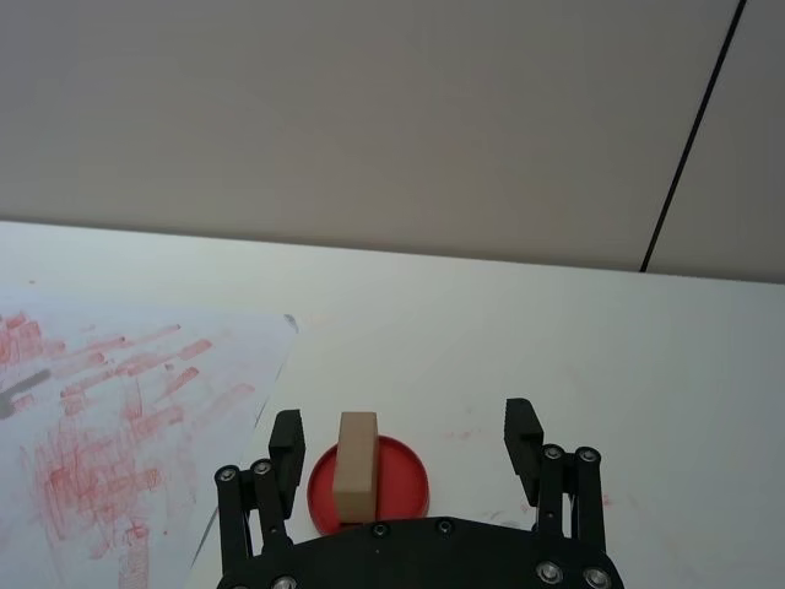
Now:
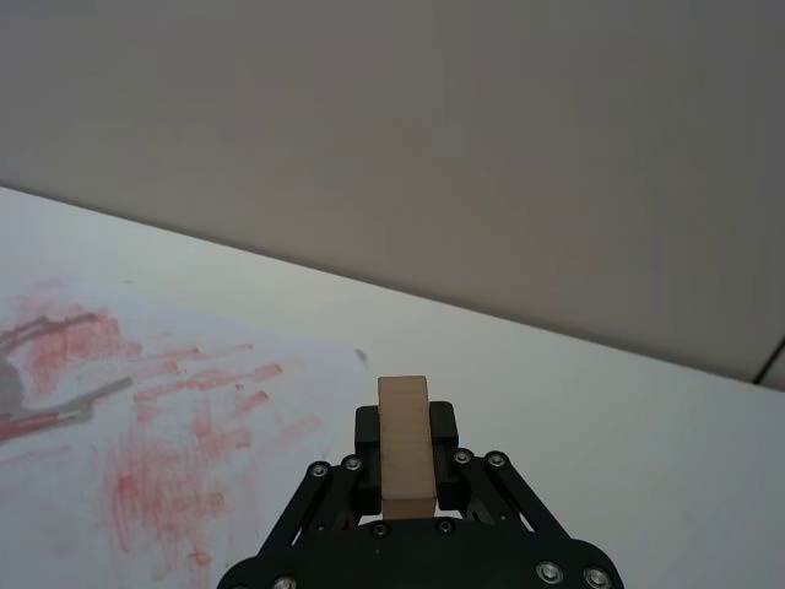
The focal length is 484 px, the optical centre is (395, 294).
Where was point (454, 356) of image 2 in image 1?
[381, 307]
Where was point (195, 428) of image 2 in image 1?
[126, 412]
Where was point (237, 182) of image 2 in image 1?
[144, 169]
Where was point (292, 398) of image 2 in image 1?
[222, 369]
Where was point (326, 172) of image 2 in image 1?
[230, 144]
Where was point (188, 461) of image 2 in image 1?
[121, 444]
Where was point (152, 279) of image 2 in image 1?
[71, 277]
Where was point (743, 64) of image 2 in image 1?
out of view
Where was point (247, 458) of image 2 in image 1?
[180, 432]
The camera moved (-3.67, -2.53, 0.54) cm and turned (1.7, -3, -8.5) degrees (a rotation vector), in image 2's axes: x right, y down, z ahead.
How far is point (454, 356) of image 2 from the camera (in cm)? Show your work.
Same point in image 1: (381, 307)
Lens distortion: small
Corrected for the turn = (381, 307) rotated by (-1.7, 3, 8.5) degrees = (403, 321)
Parallax in x = 403 - 454 = -51 px
Pixels from centre = 403 - 395 = 8 px
Depth = (focal length * move right - pixels from centre * move ahead) / parallax = (484 * (-3.67) - 8 * 0.54) / (-51) = (-1776.28 - 4.32) / (-51) = -1780.6 / (-51) = 34.9 cm
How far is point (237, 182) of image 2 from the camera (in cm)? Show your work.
Same point in image 1: (144, 169)
Lens distortion: small
Corrected for the turn = (144, 169) rotated by (-1.7, 3, 8.5) degrees = (196, 154)
Parallax in x = 196 - 237 = -41 px
Pixels from centre = 196 - 395 = -199 px
Depth = (focal length * move right - pixels from centre * move ahead) / parallax = (484 * (-3.67) - (-199) * 0.54) / (-41) = (-1776.28 - (-107.46)) / (-41) = -1668.82 / (-41) = 40.7 cm
